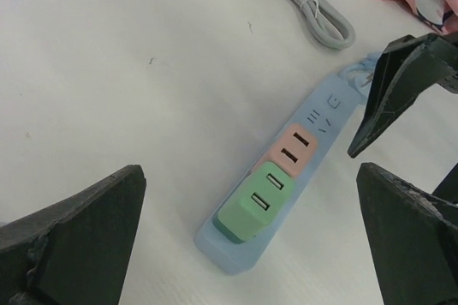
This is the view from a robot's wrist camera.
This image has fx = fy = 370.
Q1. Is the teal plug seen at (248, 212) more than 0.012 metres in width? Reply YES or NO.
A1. YES

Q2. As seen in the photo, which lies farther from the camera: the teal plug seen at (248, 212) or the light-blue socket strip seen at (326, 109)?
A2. The light-blue socket strip, it's more distant.

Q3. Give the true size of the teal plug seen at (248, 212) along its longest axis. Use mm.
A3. Roughly 56 millimetres at its longest.

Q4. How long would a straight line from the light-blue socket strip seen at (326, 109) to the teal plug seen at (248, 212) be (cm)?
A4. Close to 17.0 centimetres.

